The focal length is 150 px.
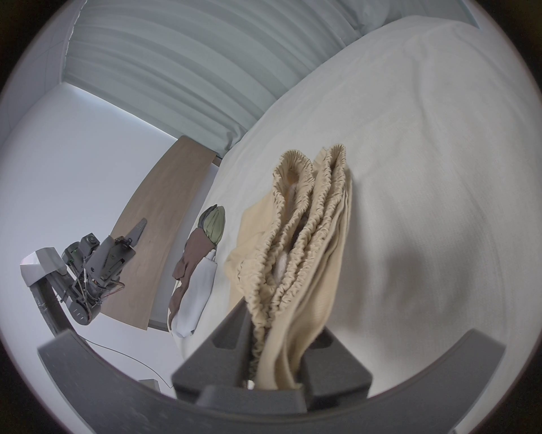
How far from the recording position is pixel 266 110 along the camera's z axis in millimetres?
967

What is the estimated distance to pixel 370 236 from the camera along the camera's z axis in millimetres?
133

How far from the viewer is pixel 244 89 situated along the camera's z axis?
833mm

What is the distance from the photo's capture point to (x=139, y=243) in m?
0.699

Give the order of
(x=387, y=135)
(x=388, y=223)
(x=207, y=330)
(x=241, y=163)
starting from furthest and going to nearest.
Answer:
(x=241, y=163) → (x=207, y=330) → (x=387, y=135) → (x=388, y=223)

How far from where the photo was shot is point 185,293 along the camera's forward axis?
15.48 inches

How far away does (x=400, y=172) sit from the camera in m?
0.124

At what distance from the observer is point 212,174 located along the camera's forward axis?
48.56 inches

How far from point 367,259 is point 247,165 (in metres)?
0.555

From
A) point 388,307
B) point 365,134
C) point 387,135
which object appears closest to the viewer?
point 388,307

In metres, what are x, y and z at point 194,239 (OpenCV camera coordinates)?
(-0.307, 0.088, 0.547)

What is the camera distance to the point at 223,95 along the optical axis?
0.886 metres

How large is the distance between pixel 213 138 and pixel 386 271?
4.714 feet

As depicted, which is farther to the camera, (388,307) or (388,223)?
(388,223)

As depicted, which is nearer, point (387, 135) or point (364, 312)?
point (364, 312)

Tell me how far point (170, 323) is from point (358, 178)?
0.693 metres

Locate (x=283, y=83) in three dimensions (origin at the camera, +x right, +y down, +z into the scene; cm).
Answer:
(9.1, -92.3, 78.3)

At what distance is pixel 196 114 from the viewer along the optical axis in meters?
0.979

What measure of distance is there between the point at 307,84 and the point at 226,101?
691mm

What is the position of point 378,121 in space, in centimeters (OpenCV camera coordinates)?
(16.6, -14.7, 16.8)

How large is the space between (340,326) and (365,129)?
0.268 metres

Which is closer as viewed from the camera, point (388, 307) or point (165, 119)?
point (388, 307)

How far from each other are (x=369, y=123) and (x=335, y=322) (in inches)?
10.93
